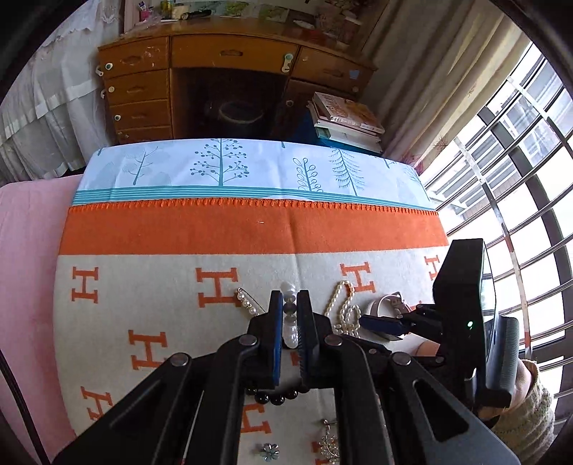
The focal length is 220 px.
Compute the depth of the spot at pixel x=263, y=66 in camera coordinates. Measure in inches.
Approximately 26.1in
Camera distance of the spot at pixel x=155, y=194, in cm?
Approximately 25.2cm
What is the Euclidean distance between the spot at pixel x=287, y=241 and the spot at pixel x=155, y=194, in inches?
Approximately 7.4in
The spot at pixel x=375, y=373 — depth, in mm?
Approximately 64mm
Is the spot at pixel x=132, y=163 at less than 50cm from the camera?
Yes
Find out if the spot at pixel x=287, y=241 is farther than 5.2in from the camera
Yes
